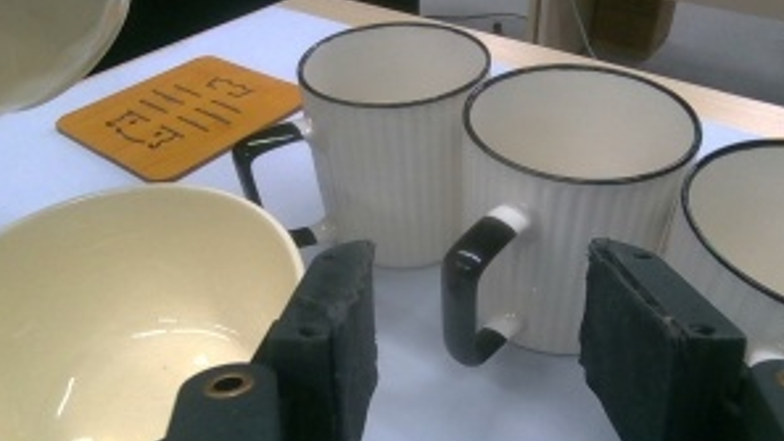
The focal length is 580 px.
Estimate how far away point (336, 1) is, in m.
0.655
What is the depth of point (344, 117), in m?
0.230
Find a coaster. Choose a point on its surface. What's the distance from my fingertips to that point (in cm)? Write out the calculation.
Where the fingertips would meet: at (476, 280), depth: about 11.2 cm
Coaster: at (167, 122), depth: about 41.1 cm
Ahead = object depth - fingertip depth = 41.1 - 11.2 = 29.9 cm
Right of the fingertips: about -19.8 cm
Down from the fingertips: about -9.6 cm
Straight-line distance = sqrt(ahead^2 + right^2 + down^2) = sqrt(29.9^2 + (-19.8)^2 + (-9.6)^2) = 37.1 cm
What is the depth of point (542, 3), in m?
1.739
